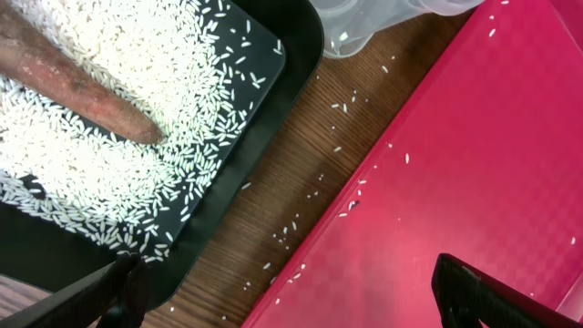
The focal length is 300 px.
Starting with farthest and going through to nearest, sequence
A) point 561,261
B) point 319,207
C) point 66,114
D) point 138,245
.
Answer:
1. point 561,261
2. point 319,207
3. point 138,245
4. point 66,114

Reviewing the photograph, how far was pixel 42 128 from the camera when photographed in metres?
0.158

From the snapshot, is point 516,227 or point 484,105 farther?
point 516,227

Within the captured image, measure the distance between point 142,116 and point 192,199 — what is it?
58 millimetres

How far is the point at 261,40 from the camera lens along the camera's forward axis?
0.605ft

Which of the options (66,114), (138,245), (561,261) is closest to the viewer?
(66,114)

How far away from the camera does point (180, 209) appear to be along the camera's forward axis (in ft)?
0.608

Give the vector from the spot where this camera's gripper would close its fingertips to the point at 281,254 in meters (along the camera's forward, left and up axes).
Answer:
(0.116, 0.006, -0.030)

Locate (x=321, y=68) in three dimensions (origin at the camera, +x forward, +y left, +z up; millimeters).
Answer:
(201, -20, 65)

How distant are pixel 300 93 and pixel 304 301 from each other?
152 mm

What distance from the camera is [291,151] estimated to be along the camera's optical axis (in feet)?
0.665

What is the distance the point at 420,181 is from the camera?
0.760 ft

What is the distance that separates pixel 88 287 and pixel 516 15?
318mm

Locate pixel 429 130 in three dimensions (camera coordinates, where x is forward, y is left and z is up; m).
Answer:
(0.228, -0.106, 0.026)

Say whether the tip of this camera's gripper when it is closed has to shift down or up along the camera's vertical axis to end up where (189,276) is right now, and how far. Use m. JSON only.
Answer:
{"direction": "down", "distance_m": 0.041}

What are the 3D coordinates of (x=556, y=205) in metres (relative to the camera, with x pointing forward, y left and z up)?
(0.277, -0.250, -0.038)

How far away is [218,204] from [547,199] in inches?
11.80

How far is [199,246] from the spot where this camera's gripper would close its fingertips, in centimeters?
8.1

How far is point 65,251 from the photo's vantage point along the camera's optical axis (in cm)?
16.2

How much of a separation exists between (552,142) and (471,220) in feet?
0.352

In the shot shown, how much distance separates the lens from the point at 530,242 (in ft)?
0.901

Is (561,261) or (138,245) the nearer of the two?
(138,245)

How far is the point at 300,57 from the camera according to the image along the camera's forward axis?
0.176 meters

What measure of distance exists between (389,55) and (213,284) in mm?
203

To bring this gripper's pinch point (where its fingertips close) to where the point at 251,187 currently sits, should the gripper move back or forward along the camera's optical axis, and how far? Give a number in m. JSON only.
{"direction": "forward", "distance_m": 0.104}

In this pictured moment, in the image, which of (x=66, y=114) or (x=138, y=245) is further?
(x=138, y=245)

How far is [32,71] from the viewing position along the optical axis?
0.442 feet
